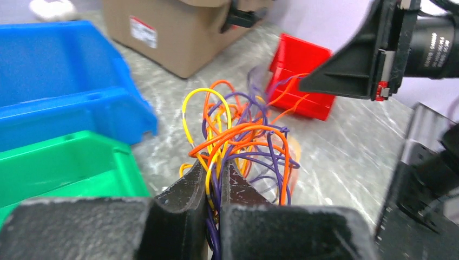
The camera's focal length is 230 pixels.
the green bin at [80, 164] offset from gripper (L/R): 0.16 m left.
gripper approach distance the green bin at [80, 164]: 0.05 m.
the blue bin at [72, 90] sideways correction: 0.24 m left.
the blue bin at [72, 90] z-depth: 0.36 m.
